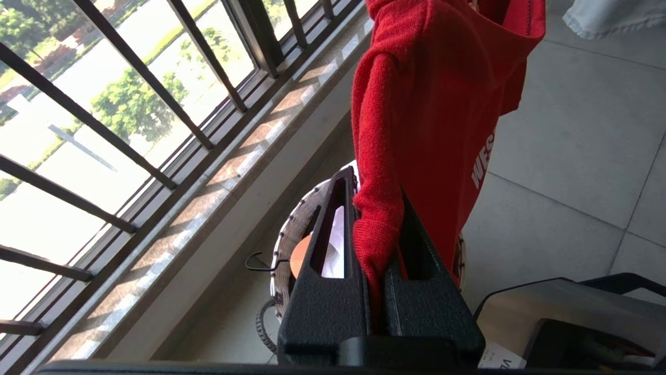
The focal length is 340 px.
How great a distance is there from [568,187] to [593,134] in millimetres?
194

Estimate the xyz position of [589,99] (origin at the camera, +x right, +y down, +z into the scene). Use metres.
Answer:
(0.805, -0.286, 1.043)

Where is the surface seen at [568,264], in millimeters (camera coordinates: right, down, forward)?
(625, 194, 878)

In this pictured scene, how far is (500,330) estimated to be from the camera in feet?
2.16

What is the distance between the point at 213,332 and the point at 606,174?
1.20 meters

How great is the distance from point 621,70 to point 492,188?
0.56 meters

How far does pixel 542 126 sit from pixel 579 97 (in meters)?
0.15

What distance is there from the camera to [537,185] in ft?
3.23

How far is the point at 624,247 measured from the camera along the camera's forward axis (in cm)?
85.7

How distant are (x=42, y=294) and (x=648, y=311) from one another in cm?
117.0

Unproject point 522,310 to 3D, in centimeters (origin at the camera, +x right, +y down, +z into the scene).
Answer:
(37.4, 23.4, 65.4)

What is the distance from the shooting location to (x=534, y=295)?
64.7 cm

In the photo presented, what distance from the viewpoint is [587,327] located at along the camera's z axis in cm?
61.0

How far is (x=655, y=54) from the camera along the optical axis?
1044 mm

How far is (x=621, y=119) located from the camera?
3.247 feet

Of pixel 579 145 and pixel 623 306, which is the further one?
pixel 579 145

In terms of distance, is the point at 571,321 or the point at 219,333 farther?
the point at 219,333

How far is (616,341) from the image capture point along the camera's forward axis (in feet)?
1.93

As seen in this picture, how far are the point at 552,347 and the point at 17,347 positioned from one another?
1.06m

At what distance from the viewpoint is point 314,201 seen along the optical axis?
0.70 m

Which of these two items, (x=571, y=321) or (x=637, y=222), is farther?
(x=637, y=222)
